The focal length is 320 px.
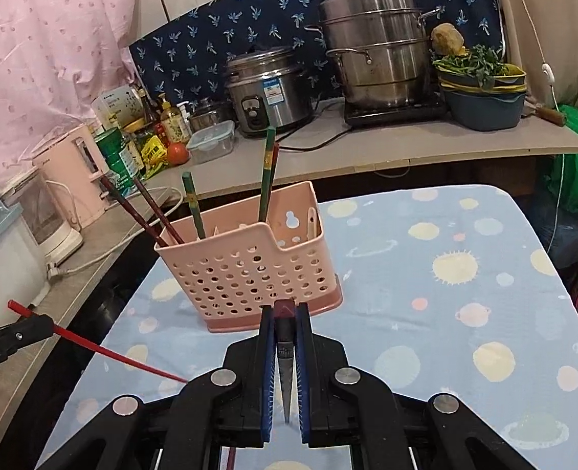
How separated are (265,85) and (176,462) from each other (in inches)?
36.48

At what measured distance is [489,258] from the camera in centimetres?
36.2

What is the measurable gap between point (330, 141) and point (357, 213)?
0.297 m

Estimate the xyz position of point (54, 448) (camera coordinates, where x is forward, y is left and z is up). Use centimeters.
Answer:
(27.5, 33.0, -30.1)

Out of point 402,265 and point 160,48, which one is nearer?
point 402,265

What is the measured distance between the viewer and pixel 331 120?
92.6cm

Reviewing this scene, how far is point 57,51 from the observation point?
0.743 m

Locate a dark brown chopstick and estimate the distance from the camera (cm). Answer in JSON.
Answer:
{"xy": [285, 372], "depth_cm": 12.1}

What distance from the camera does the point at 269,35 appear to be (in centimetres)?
98.9

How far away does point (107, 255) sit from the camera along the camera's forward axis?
21.40 inches

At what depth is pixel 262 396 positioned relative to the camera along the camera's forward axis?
0.074 m

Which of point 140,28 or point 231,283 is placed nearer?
point 231,283

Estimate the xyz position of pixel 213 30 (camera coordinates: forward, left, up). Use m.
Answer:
(1.002, 0.285, 0.778)

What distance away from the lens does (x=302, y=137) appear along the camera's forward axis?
0.849 metres

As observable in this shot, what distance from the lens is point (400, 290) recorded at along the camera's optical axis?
1.220 ft

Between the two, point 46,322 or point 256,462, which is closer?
point 46,322

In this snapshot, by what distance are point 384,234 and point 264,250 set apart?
22.4 cm

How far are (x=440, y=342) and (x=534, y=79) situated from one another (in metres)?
1.026
